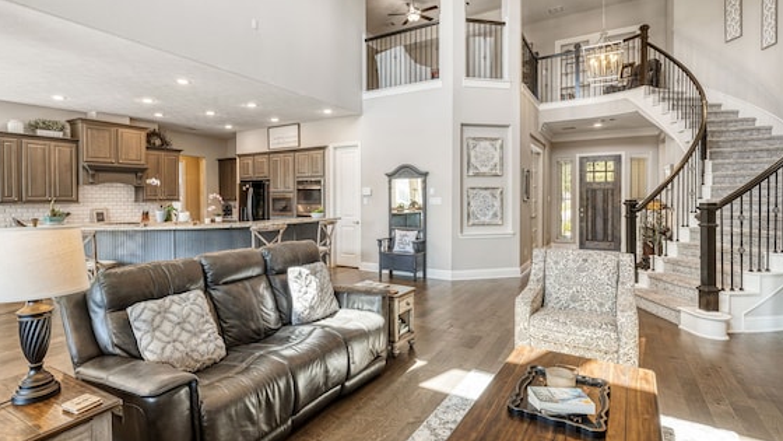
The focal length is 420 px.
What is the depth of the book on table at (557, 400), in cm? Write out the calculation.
Edges: (527, 401), (595, 403)
Actual size ≈ 27.6 cm
Size in the image = √((595 − 527)² + (403 − 401)²) = 68 px
Depth = focal length × actual size / size in the image = 420 × 27.6 / 68 = 170.5 cm
